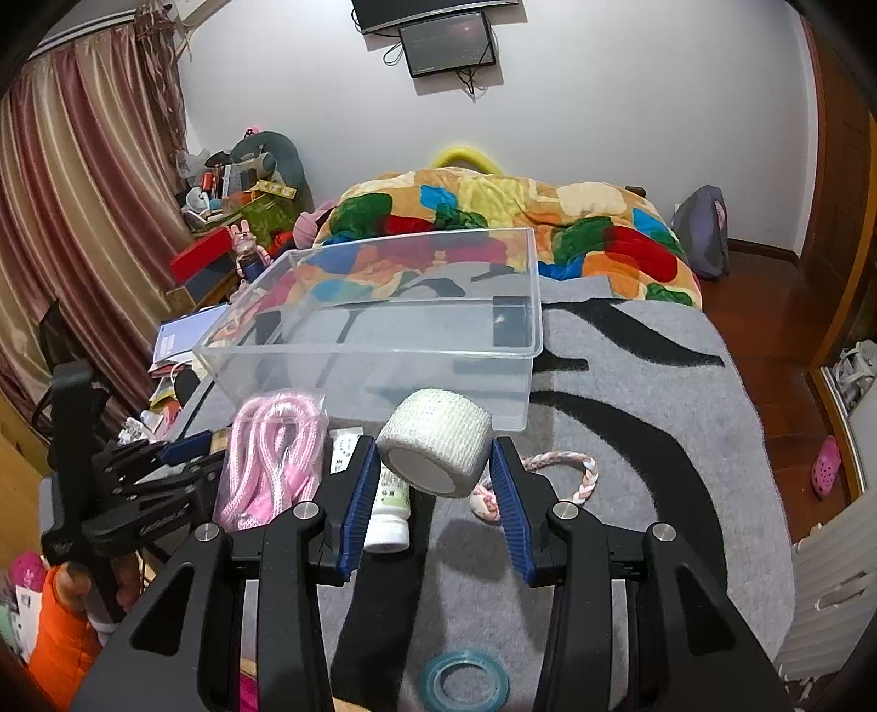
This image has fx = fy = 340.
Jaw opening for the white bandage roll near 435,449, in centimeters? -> The white bandage roll near 435,449: about 3.6 cm.
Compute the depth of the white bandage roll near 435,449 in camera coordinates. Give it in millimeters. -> 102 mm.
